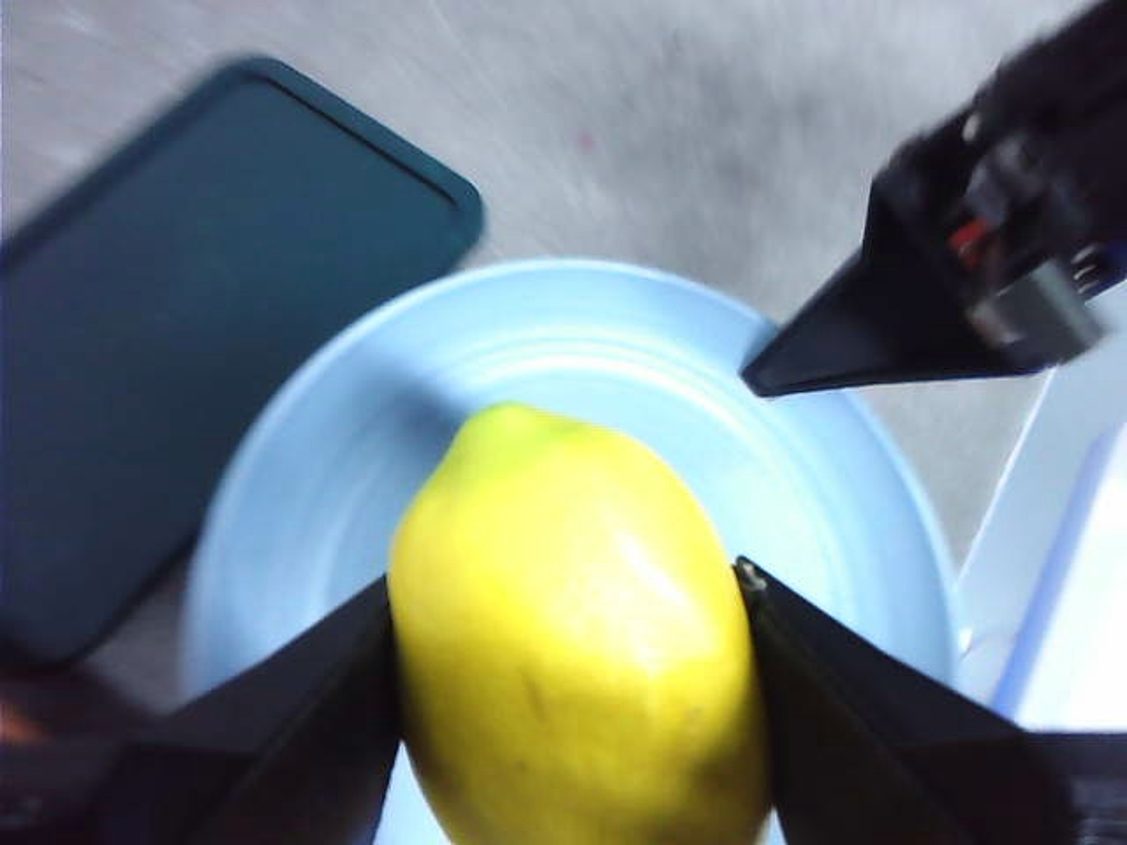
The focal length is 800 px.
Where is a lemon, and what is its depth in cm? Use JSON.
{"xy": [571, 643], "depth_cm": 9.3}
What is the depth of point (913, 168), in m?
0.21
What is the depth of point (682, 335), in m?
0.27
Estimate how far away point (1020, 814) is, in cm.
6.1
